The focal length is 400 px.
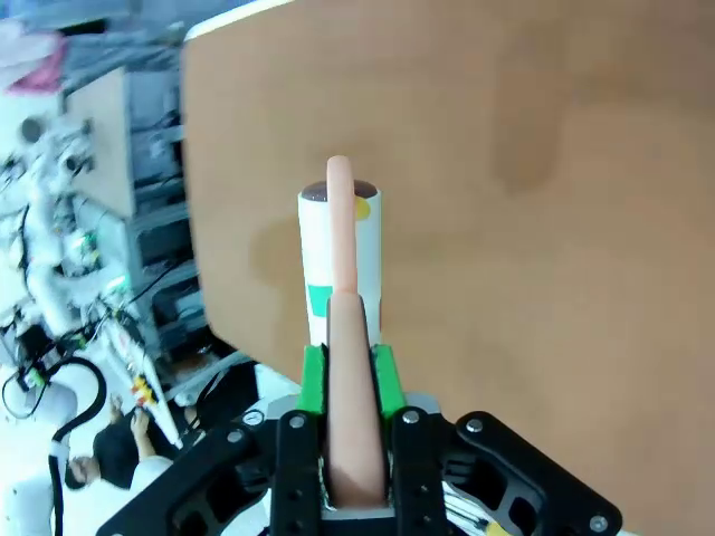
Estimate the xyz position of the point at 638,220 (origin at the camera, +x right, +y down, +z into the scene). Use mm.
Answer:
(222, -44, 265)

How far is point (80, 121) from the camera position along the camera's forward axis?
164.2cm

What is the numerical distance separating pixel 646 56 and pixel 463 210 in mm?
224

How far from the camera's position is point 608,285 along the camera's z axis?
0.975 feet

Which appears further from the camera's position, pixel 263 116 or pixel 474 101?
pixel 263 116

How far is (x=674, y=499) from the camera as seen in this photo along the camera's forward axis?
0.910 feet

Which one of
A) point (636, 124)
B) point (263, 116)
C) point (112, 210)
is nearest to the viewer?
point (636, 124)

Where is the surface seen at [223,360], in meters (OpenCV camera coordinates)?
(-0.727, 0.458, 2.076)

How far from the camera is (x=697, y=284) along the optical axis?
0.788 ft

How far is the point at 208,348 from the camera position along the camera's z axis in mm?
2168

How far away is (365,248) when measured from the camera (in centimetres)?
18.7

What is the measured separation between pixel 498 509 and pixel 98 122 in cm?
192.7

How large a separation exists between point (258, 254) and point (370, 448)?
1.814ft

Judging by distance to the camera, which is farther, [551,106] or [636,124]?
[551,106]

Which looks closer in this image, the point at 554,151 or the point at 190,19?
the point at 554,151

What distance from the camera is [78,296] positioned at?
1364 millimetres

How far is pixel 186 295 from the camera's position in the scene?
1917 millimetres

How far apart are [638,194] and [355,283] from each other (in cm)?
24.6

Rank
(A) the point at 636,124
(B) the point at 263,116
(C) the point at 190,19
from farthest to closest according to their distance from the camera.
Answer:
(C) the point at 190,19, (B) the point at 263,116, (A) the point at 636,124

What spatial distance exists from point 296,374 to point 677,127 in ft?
2.035

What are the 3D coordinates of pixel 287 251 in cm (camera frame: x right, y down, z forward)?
(-10.3, -3.4, 57.9)

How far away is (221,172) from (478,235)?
1.534 ft

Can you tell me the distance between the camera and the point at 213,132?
25.11 inches
